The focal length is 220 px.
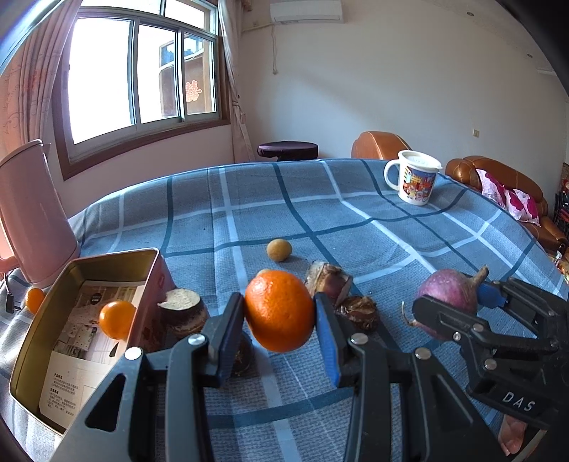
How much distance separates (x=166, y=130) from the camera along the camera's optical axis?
49.47 inches

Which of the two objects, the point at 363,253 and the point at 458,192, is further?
the point at 458,192

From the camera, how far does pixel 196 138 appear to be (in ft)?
5.258

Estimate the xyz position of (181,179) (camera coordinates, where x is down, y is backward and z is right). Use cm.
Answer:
(-12.0, -36.9, -18.1)

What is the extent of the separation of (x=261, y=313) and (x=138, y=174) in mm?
1409

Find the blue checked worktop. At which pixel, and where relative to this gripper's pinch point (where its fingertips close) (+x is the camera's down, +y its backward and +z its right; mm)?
(356, 220), offset (-70, -195, 123)

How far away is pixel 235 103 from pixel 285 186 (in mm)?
2148

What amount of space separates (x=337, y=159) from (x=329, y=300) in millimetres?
408

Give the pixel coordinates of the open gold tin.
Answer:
[46,320]

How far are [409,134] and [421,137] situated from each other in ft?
0.510

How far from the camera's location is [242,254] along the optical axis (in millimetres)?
261

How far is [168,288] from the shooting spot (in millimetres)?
194

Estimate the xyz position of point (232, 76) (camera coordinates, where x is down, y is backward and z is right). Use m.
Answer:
(-1.721, -1.729, -0.474)

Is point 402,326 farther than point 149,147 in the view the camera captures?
No

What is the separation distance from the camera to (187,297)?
161 mm

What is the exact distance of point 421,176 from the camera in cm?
34.4

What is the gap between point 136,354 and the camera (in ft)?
0.202

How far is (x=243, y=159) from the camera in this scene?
2294 millimetres

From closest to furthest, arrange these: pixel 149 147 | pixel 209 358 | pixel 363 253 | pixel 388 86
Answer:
pixel 209 358, pixel 363 253, pixel 149 147, pixel 388 86
